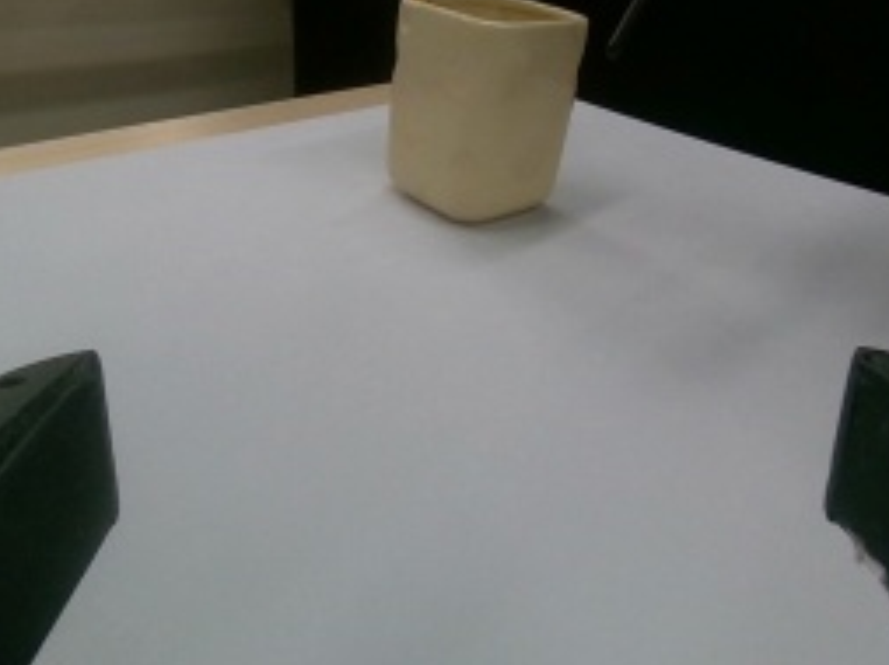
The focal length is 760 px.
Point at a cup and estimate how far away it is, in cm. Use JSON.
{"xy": [491, 47], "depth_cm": 37.2}
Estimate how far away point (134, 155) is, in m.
0.474
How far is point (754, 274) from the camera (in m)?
0.410
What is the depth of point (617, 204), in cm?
47.9
